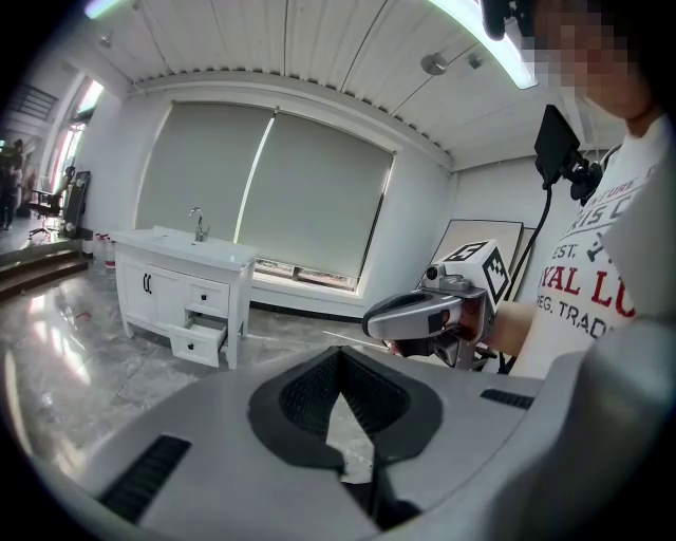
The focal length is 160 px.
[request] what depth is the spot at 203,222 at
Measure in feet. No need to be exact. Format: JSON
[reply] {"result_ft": 6}
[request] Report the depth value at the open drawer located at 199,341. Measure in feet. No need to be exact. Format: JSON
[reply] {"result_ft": 2}
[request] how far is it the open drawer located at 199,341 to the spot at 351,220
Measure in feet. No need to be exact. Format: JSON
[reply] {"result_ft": 7}
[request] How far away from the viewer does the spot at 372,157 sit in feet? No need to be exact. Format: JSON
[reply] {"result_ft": 7}
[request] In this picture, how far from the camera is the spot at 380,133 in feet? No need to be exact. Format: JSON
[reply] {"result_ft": 6}
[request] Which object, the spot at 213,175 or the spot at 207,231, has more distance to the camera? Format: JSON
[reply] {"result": "spot at 213,175"}
